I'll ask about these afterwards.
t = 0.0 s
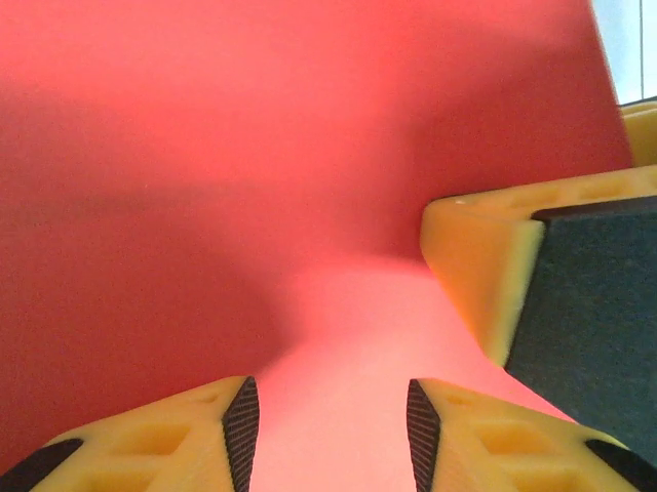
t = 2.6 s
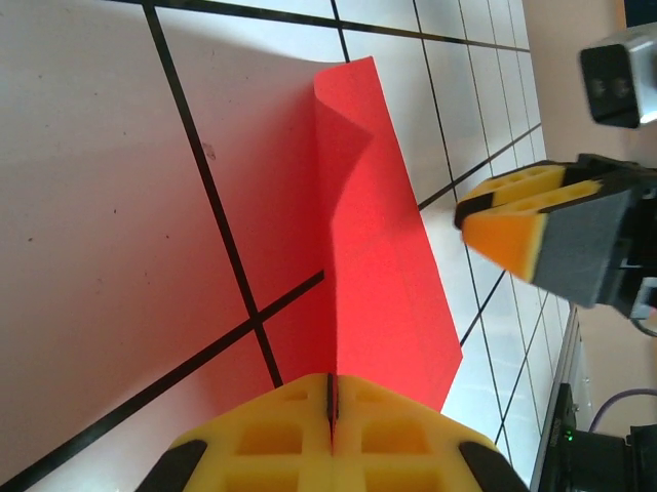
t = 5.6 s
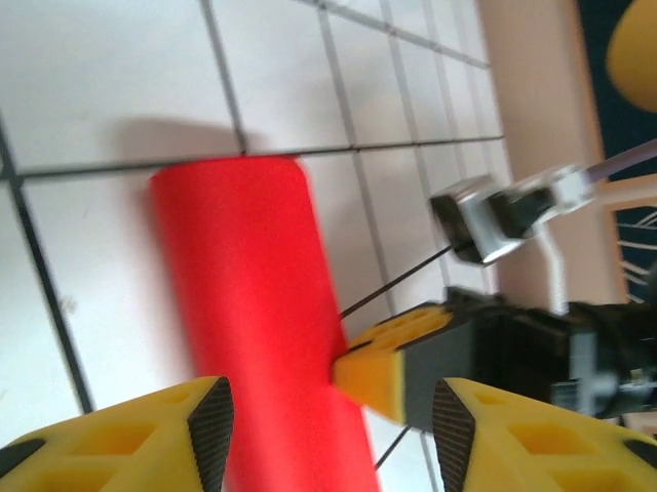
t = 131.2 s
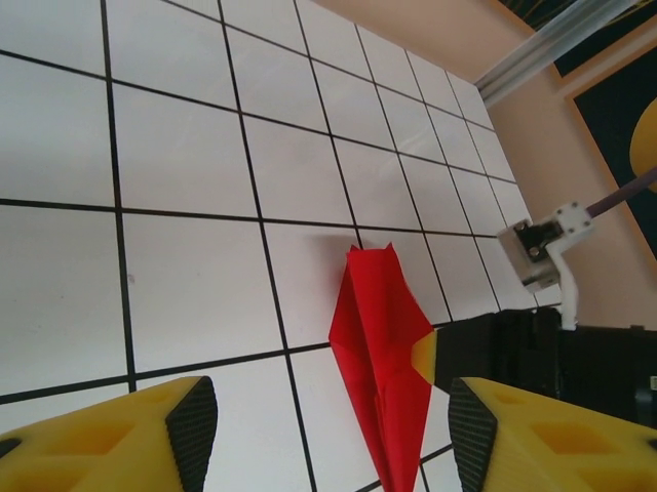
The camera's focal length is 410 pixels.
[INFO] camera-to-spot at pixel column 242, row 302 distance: 10.8 inches.
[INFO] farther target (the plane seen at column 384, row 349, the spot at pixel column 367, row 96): The spot at pixel column 367, row 96.
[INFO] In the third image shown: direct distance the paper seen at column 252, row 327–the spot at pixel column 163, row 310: 1.4 inches.
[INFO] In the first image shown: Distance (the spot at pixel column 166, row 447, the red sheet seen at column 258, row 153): 2.6 inches.
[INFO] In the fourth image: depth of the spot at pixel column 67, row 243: 8.7 inches.
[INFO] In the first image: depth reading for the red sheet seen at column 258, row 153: 3.8 inches.
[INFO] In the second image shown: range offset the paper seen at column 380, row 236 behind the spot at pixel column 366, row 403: 4.9 inches.
